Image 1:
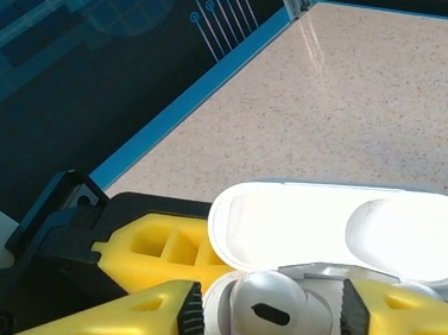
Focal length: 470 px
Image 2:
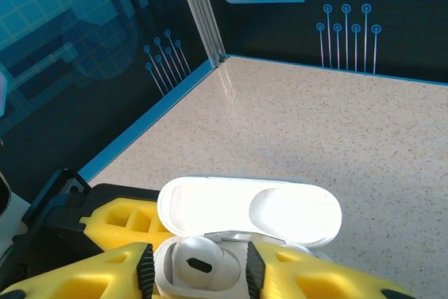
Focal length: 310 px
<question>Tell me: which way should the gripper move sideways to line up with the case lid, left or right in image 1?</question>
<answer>right</answer>
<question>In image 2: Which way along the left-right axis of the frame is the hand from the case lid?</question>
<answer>left</answer>
